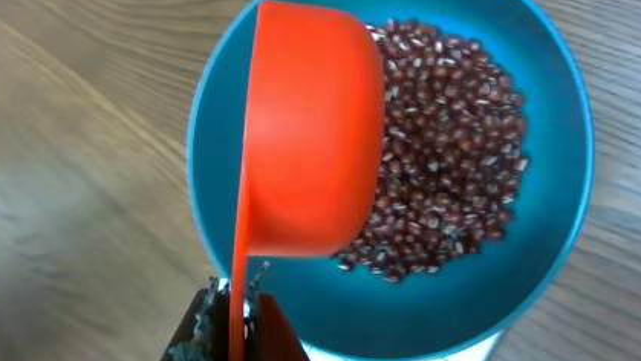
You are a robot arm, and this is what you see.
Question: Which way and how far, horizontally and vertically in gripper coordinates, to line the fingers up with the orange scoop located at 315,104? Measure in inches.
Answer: 0.5 in to the right, 1.4 in up

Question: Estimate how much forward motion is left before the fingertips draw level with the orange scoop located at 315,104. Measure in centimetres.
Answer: 1.9 cm

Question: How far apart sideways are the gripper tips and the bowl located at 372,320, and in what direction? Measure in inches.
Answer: 2.1 in to the right

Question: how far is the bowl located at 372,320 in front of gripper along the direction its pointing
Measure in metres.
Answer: 0.093 m

